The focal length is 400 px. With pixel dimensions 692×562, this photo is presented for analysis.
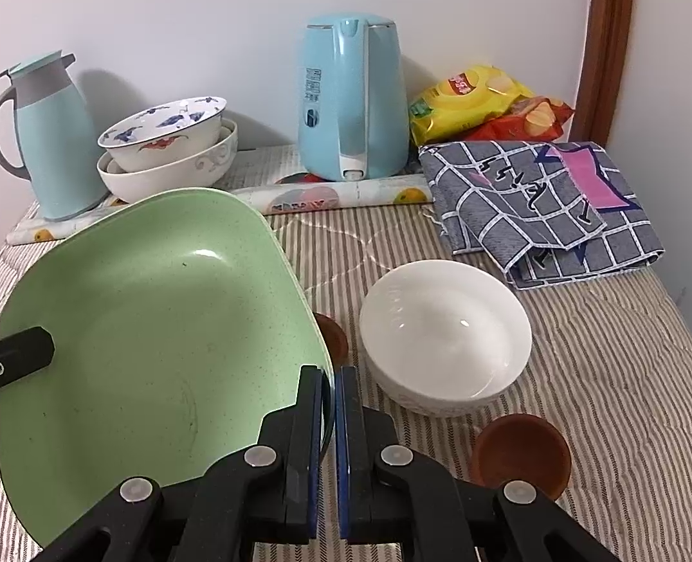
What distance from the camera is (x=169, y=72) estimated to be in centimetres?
48.5

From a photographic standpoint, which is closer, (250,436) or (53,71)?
(250,436)

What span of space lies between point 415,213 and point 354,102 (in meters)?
0.149

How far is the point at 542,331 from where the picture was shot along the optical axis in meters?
0.325

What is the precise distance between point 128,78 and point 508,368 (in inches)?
24.20

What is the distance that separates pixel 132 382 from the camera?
0.479 ft

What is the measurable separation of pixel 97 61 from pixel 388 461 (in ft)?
2.135

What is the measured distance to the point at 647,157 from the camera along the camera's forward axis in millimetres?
464

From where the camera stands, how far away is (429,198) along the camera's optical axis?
1.456 ft

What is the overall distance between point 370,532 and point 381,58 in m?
0.439

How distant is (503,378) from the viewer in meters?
0.242

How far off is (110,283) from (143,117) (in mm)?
445

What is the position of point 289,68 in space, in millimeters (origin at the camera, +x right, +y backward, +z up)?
(-79, -510, 307)

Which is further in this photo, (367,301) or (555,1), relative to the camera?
(555,1)

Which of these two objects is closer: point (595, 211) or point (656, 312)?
point (656, 312)

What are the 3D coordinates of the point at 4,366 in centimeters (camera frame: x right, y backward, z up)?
(-13.5, -11.1, -3.5)

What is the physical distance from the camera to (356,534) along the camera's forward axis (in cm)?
6.3

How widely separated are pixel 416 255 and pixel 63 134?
47.9cm

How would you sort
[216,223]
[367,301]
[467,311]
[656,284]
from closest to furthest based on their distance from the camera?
[216,223], [367,301], [467,311], [656,284]

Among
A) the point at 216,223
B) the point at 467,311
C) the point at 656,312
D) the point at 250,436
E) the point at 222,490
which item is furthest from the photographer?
the point at 656,312

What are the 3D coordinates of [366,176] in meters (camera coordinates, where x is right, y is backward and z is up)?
(0.025, -0.463, 0.125)

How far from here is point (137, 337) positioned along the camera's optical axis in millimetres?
157

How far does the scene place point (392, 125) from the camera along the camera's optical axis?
1.458 ft
